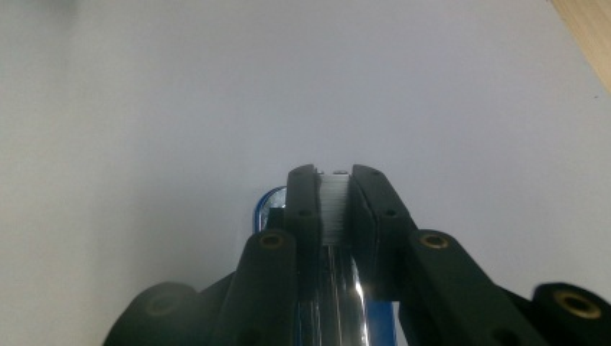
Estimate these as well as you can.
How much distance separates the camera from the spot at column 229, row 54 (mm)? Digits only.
188

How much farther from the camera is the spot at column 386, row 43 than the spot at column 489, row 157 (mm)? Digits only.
28

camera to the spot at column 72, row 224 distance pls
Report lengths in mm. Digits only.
140

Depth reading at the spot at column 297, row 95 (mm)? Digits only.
179

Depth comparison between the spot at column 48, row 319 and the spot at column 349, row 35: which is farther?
spot at column 349, row 35

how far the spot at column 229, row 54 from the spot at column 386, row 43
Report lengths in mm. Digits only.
100

